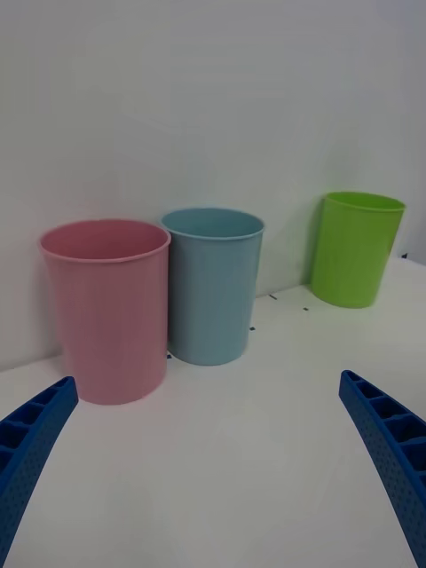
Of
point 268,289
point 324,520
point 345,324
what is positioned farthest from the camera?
point 268,289

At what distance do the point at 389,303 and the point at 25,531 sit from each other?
2.523 feet

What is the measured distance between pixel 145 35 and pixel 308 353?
546 mm

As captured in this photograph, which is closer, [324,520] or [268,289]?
[324,520]

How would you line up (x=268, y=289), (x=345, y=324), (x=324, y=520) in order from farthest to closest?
1. (x=268, y=289)
2. (x=345, y=324)
3. (x=324, y=520)

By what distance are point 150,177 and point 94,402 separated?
0.35 metres

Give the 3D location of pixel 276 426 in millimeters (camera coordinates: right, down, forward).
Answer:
(87, 189, 467)

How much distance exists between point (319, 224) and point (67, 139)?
55.9 centimetres

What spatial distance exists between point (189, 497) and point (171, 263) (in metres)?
0.30

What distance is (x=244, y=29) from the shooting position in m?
0.53

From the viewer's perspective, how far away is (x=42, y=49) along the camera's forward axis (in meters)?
0.41

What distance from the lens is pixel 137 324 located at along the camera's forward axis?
0.44m

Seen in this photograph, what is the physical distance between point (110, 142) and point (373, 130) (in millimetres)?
585

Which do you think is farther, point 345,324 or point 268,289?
point 268,289

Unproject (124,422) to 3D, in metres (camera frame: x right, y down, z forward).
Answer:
(-0.116, 0.183, 0.465)

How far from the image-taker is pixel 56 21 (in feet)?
1.35

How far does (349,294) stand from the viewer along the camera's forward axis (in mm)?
755

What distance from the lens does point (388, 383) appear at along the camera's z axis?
21.67 inches

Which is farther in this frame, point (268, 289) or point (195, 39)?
point (268, 289)

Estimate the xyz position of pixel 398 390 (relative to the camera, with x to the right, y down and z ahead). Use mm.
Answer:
(289, 163, 536)

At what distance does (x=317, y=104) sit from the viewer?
658mm

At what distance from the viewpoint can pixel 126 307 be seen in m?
0.42

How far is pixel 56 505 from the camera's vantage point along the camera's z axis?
1.190 feet
